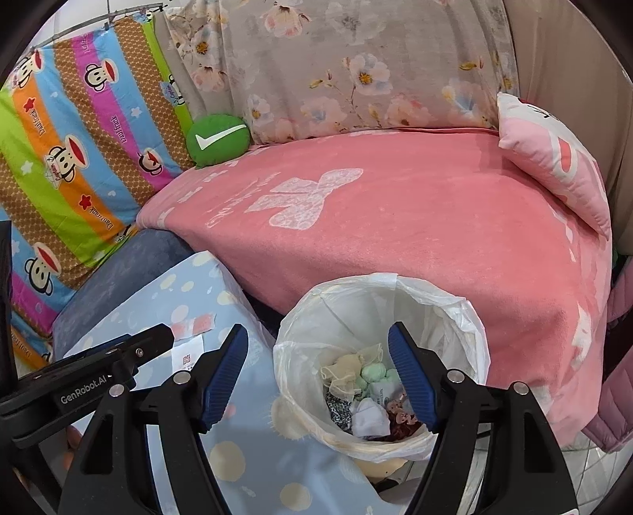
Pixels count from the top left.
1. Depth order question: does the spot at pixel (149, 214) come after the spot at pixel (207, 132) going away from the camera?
No.
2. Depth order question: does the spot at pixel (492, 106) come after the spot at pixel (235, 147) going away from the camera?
No.
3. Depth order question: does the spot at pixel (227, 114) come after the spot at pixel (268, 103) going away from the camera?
Yes.
